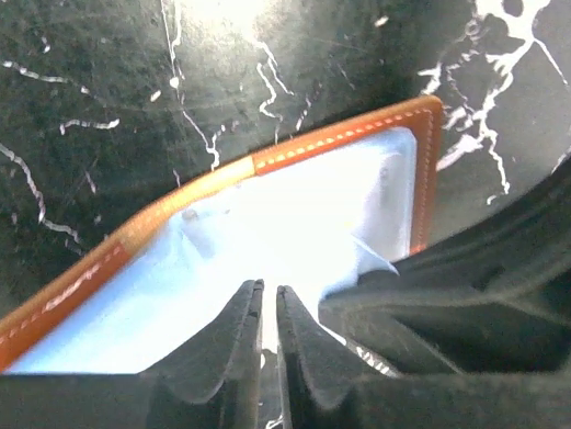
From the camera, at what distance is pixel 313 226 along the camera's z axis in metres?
0.15

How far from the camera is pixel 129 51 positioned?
0.10 meters

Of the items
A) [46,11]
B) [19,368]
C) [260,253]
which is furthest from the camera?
[260,253]

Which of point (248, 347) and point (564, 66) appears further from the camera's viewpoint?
point (564, 66)

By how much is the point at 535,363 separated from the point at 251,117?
0.329 ft

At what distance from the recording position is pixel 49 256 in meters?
0.13

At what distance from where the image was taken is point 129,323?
130 mm

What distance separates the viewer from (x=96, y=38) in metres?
0.10

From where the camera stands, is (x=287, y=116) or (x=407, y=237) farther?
(x=407, y=237)

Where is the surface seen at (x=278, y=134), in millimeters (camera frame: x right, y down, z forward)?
(-2, -22, 134)

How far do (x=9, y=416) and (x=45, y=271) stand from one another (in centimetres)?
11.5

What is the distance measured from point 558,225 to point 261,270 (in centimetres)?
8.8

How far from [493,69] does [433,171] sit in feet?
0.12

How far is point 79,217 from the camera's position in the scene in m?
0.13

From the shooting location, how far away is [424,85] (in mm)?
143

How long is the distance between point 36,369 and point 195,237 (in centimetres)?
5.4

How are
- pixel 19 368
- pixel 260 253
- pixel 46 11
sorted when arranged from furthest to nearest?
pixel 260 253 → pixel 19 368 → pixel 46 11

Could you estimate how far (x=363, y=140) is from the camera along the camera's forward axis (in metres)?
0.14

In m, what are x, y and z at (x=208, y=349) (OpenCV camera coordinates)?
(-0.015, 0.026, 0.089)

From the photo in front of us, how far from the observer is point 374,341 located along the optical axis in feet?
0.55

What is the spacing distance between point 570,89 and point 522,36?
0.04m

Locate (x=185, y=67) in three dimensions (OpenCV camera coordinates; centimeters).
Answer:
(-2.3, -3.4, 11.0)

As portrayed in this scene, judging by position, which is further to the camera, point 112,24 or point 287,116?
point 287,116
